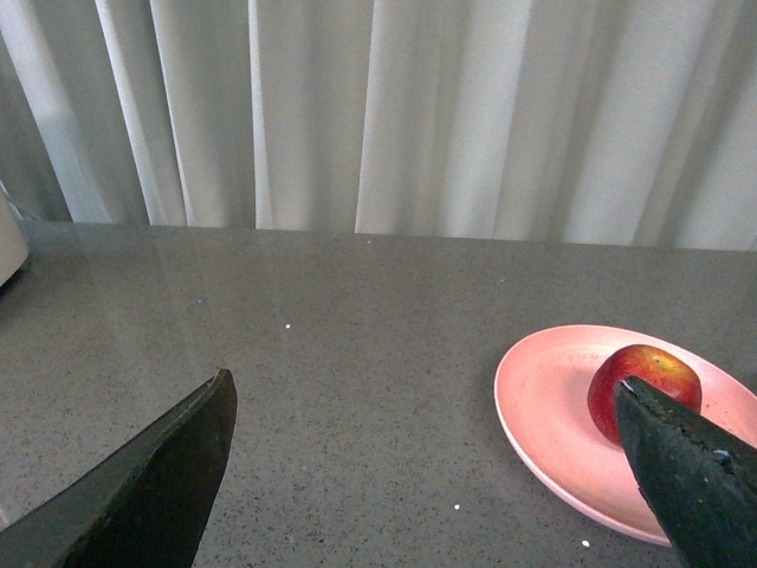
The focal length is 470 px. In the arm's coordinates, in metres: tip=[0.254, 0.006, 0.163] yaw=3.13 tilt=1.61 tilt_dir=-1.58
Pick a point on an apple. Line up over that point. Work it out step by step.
Apple: pixel (651, 363)
Where the gripper would land: below the picture
Gap right in the picture: about 0.206 m
Gap up in the picture: about 0.212 m
Picture right, in the arm's axes = (cos(yaw), sin(yaw)) = (cos(3.13), sin(3.13)) = (-1.000, 0.012)
Picture up, in the arm's axes = (-sin(yaw), cos(yaw)) = (-0.012, -1.000)
Move = gap right * picture right + gap up * picture up = 0.206 * (-1.000, 0.012) + 0.212 * (-0.012, -1.000) = (-0.209, -0.210) m
New position = tip + move = (0.254, 0.006) + (-0.209, -0.210) = (0.045, -0.204) m
Length of the move = sqrt((-0.209)^2 + (-0.210)^2) = 0.296 m
Lined up before moving (within 0.02 m)? 0.296 >= 0.02, so no
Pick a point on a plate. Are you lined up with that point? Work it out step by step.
Plate: pixel (548, 369)
Where the gripper would land: below the picture
Gap right in the picture: about 0.165 m
Gap up in the picture: about 0.292 m
Picture right, in the arm's axes = (cos(yaw), sin(yaw)) = (cos(3.13), sin(3.13)) = (-1.000, 0.012)
Picture up, in the arm's axes = (-sin(yaw), cos(yaw)) = (-0.012, -1.000)
Move = gap right * picture right + gap up * picture up = 0.165 * (-1.000, 0.012) + 0.292 * (-0.012, -1.000) = (-0.169, -0.290) m
New position = tip + move = (0.254, 0.006) + (-0.169, -0.290) = (0.085, -0.284) m
Length of the move = sqrt((-0.169)^2 + (-0.290)^2) = 0.336 m
Lined up (within 0.02 m)? 0.336 >= 0.02, so no
